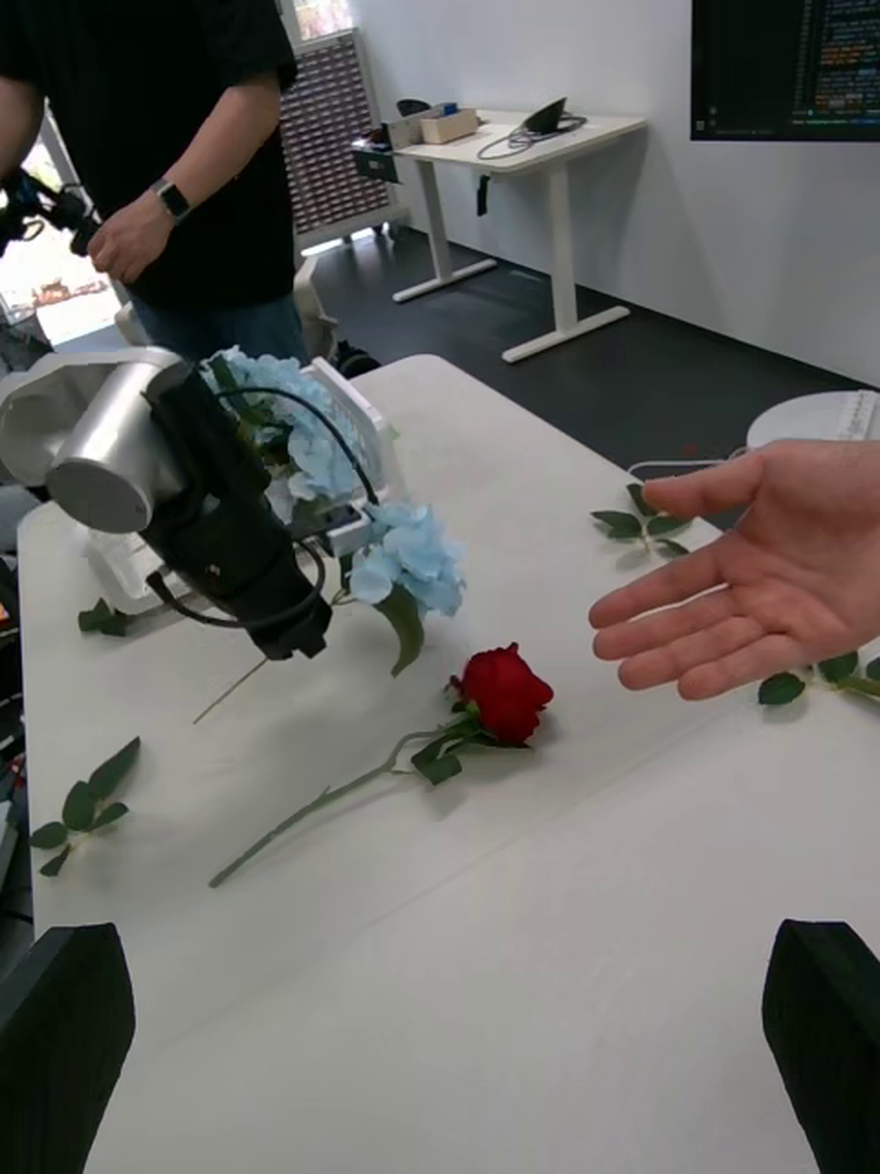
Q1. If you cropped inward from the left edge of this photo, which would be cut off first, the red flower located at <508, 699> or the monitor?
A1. The red flower

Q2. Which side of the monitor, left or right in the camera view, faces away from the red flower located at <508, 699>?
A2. Right

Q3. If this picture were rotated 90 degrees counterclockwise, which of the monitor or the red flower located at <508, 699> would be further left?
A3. The monitor

